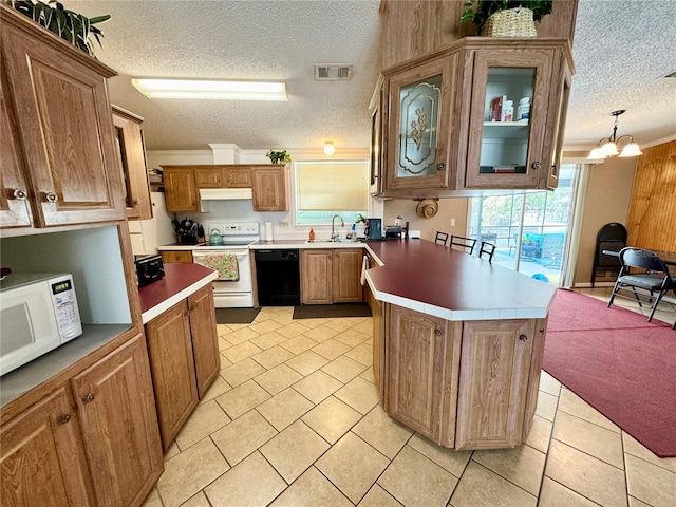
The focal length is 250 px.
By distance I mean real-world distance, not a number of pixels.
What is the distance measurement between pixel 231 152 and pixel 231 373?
3.06m

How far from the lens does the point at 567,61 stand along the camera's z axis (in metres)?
1.52

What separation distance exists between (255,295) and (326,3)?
10.7 feet

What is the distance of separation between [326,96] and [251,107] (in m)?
0.79

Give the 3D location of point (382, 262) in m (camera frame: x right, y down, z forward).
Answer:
(0.40, 0.08, 2.27)

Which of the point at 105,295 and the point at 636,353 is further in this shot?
the point at 636,353

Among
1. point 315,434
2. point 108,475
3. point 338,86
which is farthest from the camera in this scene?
point 338,86

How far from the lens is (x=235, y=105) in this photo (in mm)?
2514

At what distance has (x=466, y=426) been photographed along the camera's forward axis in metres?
1.42

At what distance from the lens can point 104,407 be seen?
1021mm

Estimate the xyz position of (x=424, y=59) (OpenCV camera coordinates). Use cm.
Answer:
(54, -121, 157)

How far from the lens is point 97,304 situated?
118 cm

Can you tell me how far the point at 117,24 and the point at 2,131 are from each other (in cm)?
130

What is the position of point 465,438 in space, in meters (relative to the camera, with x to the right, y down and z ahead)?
(0.72, 1.06, 1.44)

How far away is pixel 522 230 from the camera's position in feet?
15.0

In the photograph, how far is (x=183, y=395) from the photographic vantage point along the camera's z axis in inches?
64.5

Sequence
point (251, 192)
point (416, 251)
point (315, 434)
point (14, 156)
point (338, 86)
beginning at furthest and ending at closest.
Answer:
point (251, 192)
point (416, 251)
point (338, 86)
point (315, 434)
point (14, 156)

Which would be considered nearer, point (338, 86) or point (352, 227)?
point (338, 86)

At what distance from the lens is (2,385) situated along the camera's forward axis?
0.78 meters

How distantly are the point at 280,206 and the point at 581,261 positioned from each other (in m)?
5.34

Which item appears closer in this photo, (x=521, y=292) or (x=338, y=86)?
(x=521, y=292)

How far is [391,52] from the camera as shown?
1.65m

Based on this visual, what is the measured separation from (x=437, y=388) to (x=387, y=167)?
58.3 inches
